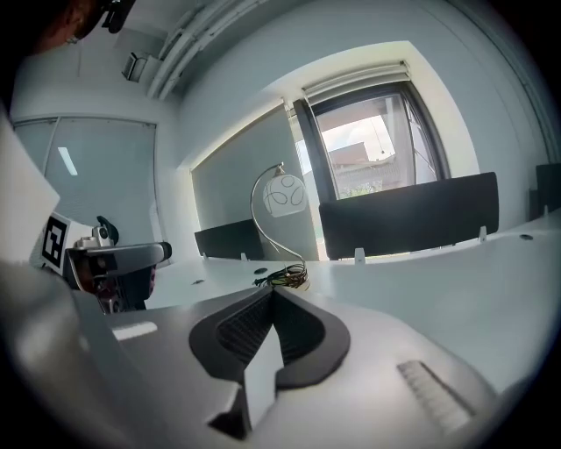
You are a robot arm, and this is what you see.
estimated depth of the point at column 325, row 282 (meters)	0.395
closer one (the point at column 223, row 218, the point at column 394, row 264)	point at column 394, row 264
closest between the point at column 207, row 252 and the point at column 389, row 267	point at column 389, row 267
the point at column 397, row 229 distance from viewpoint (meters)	0.368
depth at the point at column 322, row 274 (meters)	0.448
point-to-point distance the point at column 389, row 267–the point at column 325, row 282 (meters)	0.224
